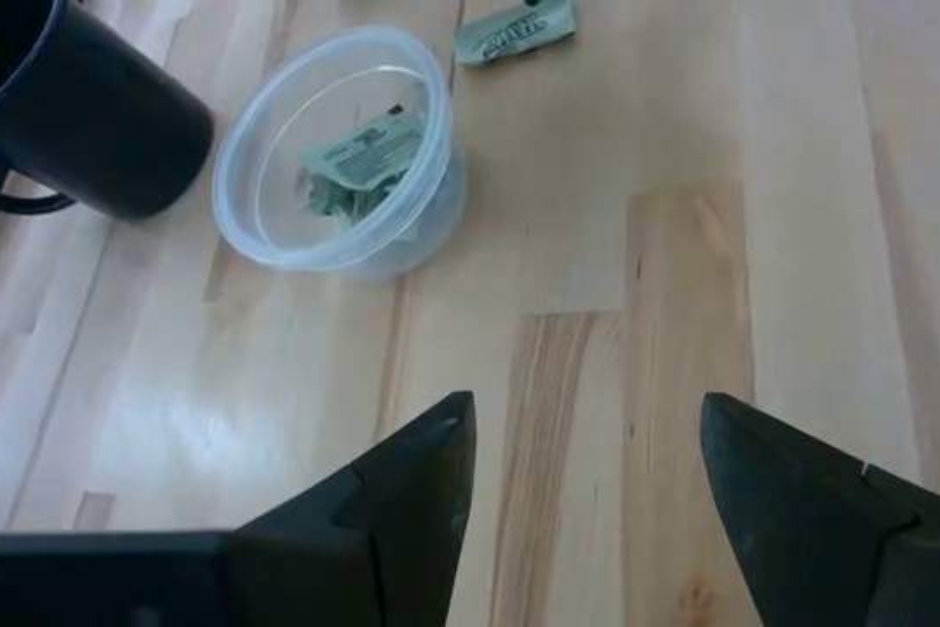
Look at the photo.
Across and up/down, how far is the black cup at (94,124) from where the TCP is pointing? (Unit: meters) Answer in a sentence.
It needs 0.228 m to the left and 0.052 m up.
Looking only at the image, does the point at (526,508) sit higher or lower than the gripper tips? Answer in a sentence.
The point at (526,508) is lower in the image.
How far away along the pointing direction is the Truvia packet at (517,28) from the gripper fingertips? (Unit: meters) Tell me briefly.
About 0.203 m along the axis.
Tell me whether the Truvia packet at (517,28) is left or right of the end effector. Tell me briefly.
From what I can see, left.
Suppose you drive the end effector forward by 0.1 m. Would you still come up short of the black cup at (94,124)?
yep
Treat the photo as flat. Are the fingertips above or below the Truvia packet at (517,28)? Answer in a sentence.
The fingertips appear below the Truvia packet at (517,28) in the photo.
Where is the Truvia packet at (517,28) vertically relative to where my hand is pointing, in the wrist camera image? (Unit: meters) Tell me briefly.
About 0.094 m up.
